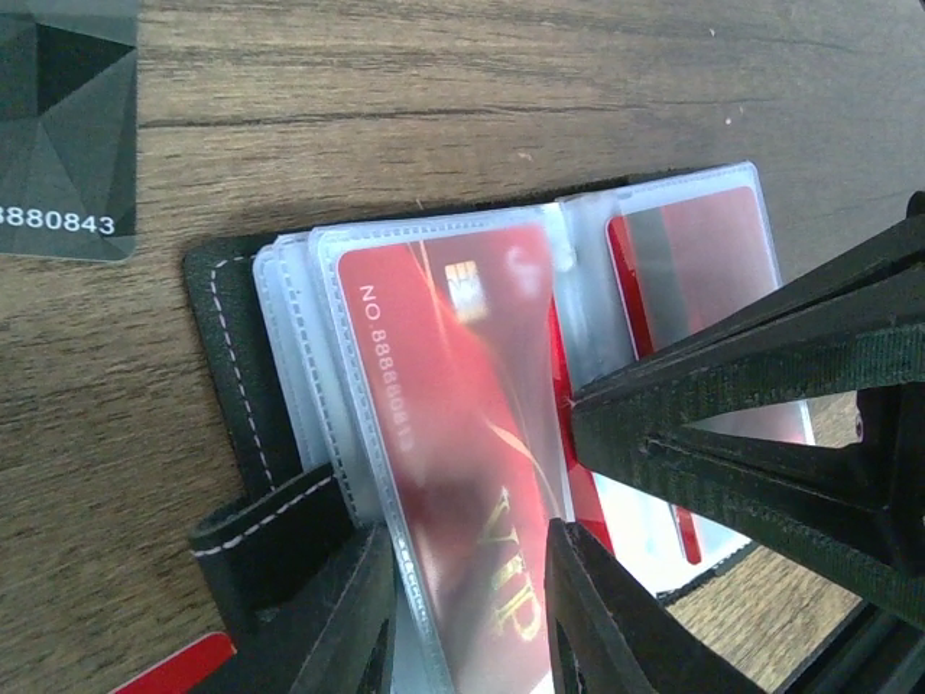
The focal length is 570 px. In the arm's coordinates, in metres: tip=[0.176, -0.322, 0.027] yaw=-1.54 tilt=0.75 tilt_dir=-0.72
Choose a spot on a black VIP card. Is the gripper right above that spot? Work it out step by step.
Black VIP card: at (68, 51)
Spot straight below the gripper: (456, 551)
Error right in the picture ≈ -0.061 m
Error up in the picture ≈ 0.080 m
Picture right, in the arm's axes = (cos(yaw), sin(yaw)) = (cos(-1.54), sin(-1.54)) = (0.031, -1.000)
Picture up, in the arm's axes = (-sin(yaw), cos(yaw)) = (1.000, 0.031)
Move = error right × picture right + error up × picture up = -0.061 × (0.031, -1.000) + 0.080 × (1.000, 0.031) = (0.078, 0.063) m
New position = tip + move = (0.176, -0.322) + (0.078, 0.063) = (0.254, -0.259) m
Length of the move = √(0.078² + 0.063²) = 0.100 m
Lined up (within 0.02 m)? 0.100 ≥ 0.02, so no
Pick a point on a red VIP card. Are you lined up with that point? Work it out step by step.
Red VIP card: at (451, 310)
Spot straight below the gripper: (456, 551)
Error right in the picture ≈ -0.002 m
Error up in the picture ≈ 0.042 m
Picture right, in the arm's axes = (cos(yaw), sin(yaw)) = (cos(-1.54), sin(-1.54)) = (0.031, -1.000)
Picture up, in the arm's axes = (-sin(yaw), cos(yaw)) = (1.000, 0.031)
Move = error right × picture right + error up × picture up = -0.002 × (0.031, -1.000) + 0.042 × (1.000, 0.031) = (0.042, 0.003) m
New position = tip + move = (0.176, -0.322) + (0.042, 0.003) = (0.218, -0.319) m
Length of the move = √(0.042² + 0.003²) = 0.042 m
Lined up (within 0.02 m)? 0.042 ≥ 0.02, so no
